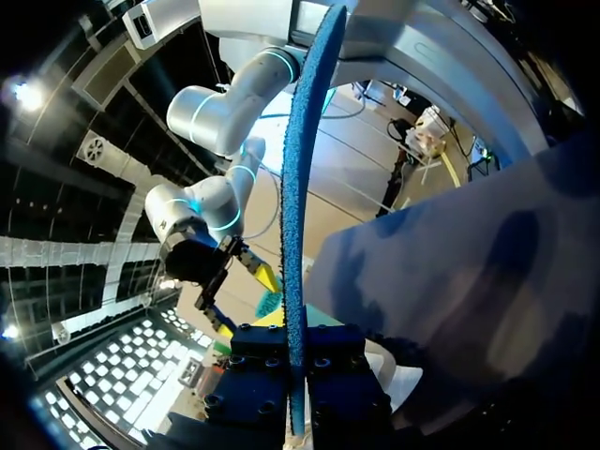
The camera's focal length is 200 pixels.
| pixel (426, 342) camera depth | 16.7 centimetres. |
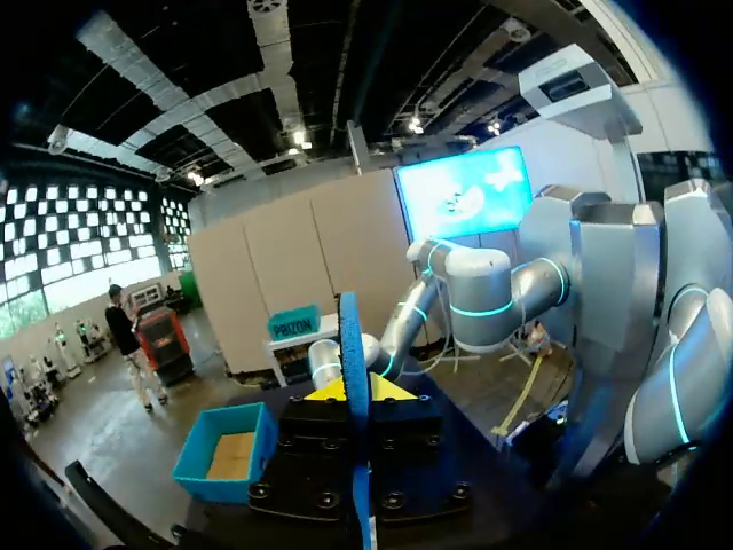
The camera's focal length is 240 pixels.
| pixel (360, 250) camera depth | 221.5 centimetres. |
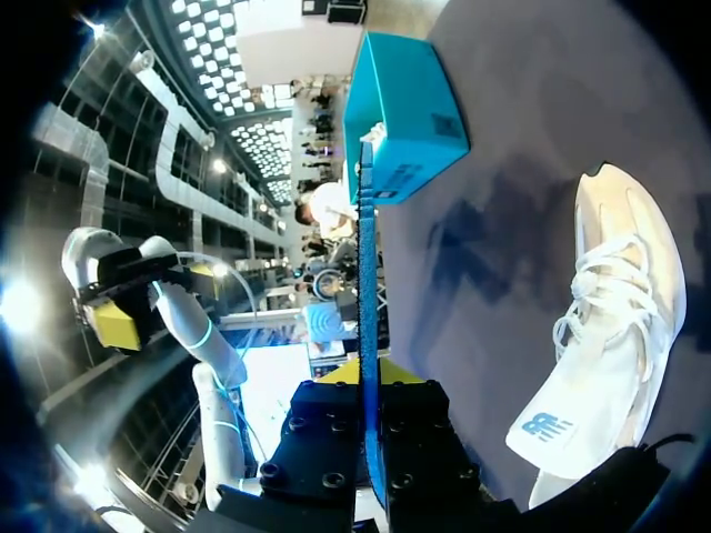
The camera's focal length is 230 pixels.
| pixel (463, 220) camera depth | 36.9 centimetres. |
